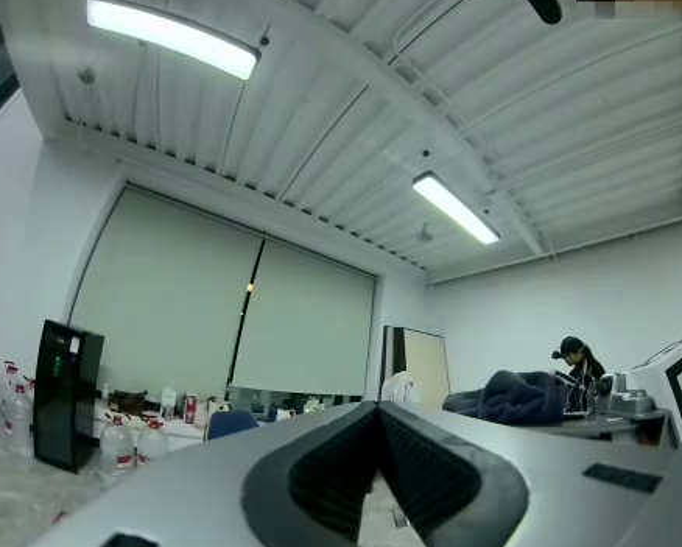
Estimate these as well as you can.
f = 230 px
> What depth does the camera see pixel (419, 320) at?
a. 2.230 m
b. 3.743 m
b.
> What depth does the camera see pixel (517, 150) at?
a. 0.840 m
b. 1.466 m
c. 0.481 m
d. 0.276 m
b.
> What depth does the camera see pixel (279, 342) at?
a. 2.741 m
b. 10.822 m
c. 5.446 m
a.
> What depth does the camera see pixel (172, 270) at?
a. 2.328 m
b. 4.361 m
a.
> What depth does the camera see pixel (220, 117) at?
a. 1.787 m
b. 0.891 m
a.
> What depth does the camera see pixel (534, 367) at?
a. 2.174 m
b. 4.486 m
a.
